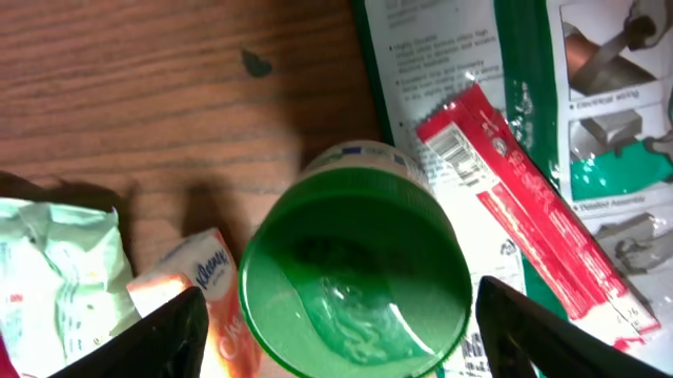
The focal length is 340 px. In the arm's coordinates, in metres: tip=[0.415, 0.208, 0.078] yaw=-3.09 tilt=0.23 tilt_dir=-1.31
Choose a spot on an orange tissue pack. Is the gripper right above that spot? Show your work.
Orange tissue pack: at (227, 313)
Going straight down, the gripper lands at: (332, 311)
Gap right in the image ≈ -0.051 m
Gap up in the image ≈ -0.035 m
Image right, in the arm's axes = (cos(yaw), sin(yaw)) = (cos(-3.09), sin(-3.09)) = (-0.999, -0.052)
Image up, in the arm's axes = (-sin(yaw), cos(yaw)) = (0.052, -0.999)
Move = gap right · image right + gap up · image up = -0.051 · (-0.999, -0.052) + (-0.035) · (0.052, -0.999) = (0.049, 0.038) m
Target = tip + move = (0.415, 0.208) + (0.049, 0.038) = (0.464, 0.246) m
Distance to move = √(0.049² + 0.038²) = 0.062 m
Lined up (within 0.02 m)? 0.062 ≥ 0.02, so no
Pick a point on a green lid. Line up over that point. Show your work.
Green lid: at (352, 278)
Going straight down, the gripper lands at: (332, 311)
Gap right in the image ≈ 0.006 m
Gap up in the image ≈ 0.012 m
Image right, in the arm's axes = (cos(yaw), sin(yaw)) = (cos(-3.09), sin(-3.09)) = (-0.999, -0.052)
Image up, in the arm's axes = (-sin(yaw), cos(yaw)) = (0.052, -0.999)
Move = gap right · image right + gap up · image up = 0.006 · (-0.999, -0.052) + 0.012 · (0.052, -0.999) = (-0.005, -0.012) m
Target = tip + move = (0.415, 0.208) + (-0.005, -0.012) = (0.410, 0.196) m
Distance to move = √((-0.005)² + (-0.012)²) = 0.013 m
Lined up to begin with (within 0.02 m)? 0.013 < 0.02, so yes
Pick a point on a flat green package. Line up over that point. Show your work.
Flat green package: at (505, 105)
Going straight down, the gripper lands at: (332, 311)
Gap right in the image ≈ 0.070 m
Gap up in the image ≈ 0.058 m
Image right, in the arm's axes = (cos(yaw), sin(yaw)) = (cos(-3.09), sin(-3.09)) = (-0.999, -0.052)
Image up, in the arm's axes = (-sin(yaw), cos(yaw)) = (0.052, -0.999)
Move = gap right · image right + gap up · image up = 0.070 · (-0.999, -0.052) + 0.058 · (0.052, -0.999) = (-0.067, -0.062) m
Target = tip + move = (0.415, 0.208) + (-0.067, -0.062) = (0.348, 0.146) m
Distance to move = √((-0.067)² + (-0.062)²) = 0.091 m
Lined up to begin with (within 0.02 m)? 0.091 ≥ 0.02, so no
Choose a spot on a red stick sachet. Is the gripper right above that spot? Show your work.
Red stick sachet: at (526, 200)
Going straight down, the gripper lands at: (332, 311)
Gap right in the image ≈ 0.081 m
Gap up in the image ≈ 0.018 m
Image right, in the arm's axes = (cos(yaw), sin(yaw)) = (cos(-3.09), sin(-3.09)) = (-0.999, -0.052)
Image up, in the arm's axes = (-sin(yaw), cos(yaw)) = (0.052, -0.999)
Move = gap right · image right + gap up · image up = 0.081 · (-0.999, -0.052) + 0.018 · (0.052, -0.999) = (-0.080, -0.022) m
Target = tip + move = (0.415, 0.208) + (-0.080, -0.022) = (0.335, 0.186) m
Distance to move = √((-0.080)² + (-0.022)²) = 0.083 m
Lined up (within 0.02 m)? 0.083 ≥ 0.02, so no
